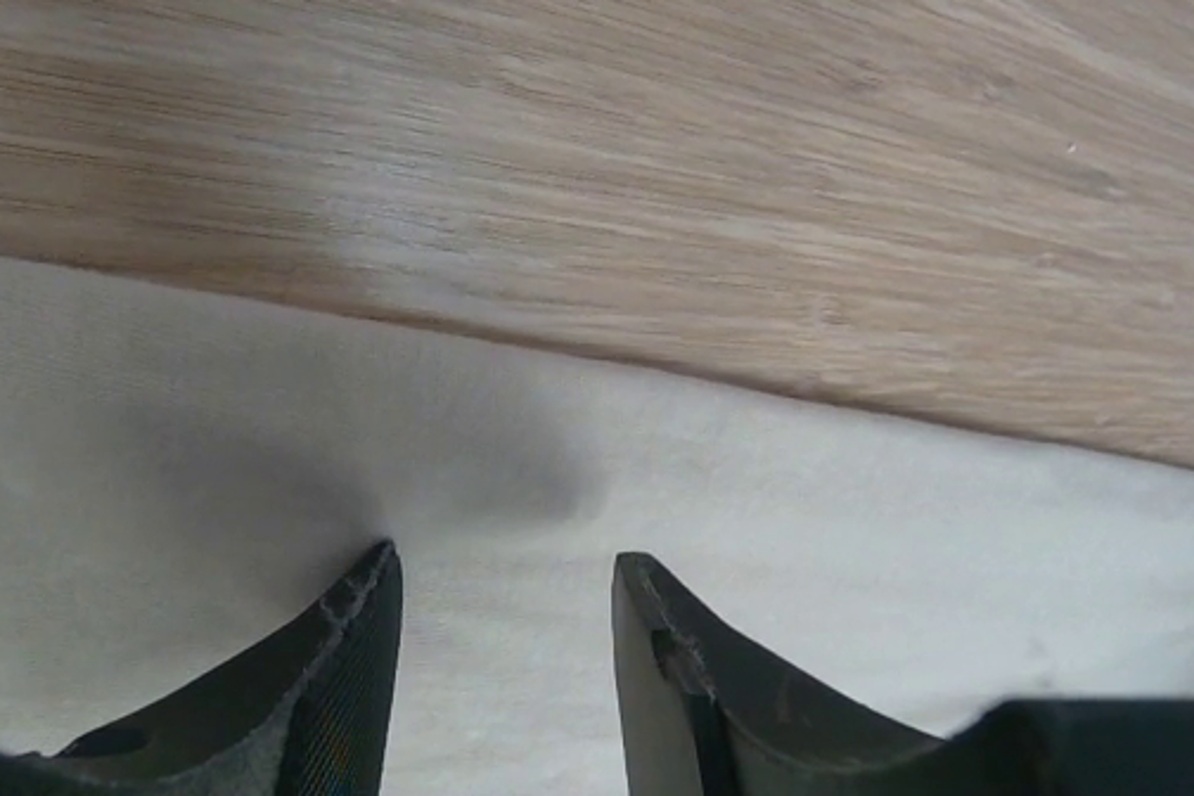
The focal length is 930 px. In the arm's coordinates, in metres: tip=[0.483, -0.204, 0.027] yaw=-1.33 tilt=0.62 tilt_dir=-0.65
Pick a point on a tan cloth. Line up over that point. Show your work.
Tan cloth: pixel (62, 484)
Where the gripper would land: (478, 528)
Gap right in the picture ≈ -0.060 m
Gap up in the picture ≈ 0.026 m
Picture right, in the arm's axes = (cos(yaw), sin(yaw)) = (cos(-1.33), sin(-1.33)) = (0.238, -0.971)
Picture up, in the arm's axes = (-sin(yaw), cos(yaw)) = (0.971, 0.238)
Move = gap right * picture right + gap up * picture up = -0.060 * (0.238, -0.971) + 0.026 * (0.971, 0.238) = (0.011, 0.064) m
Goal = tip + move = (0.483, -0.204) + (0.011, 0.064) = (0.494, -0.140) m
Length of the move = sqrt(0.011^2 + 0.064^2) = 0.065 m
Lined up already (within 0.02 m)? 0.065 >= 0.02, so no
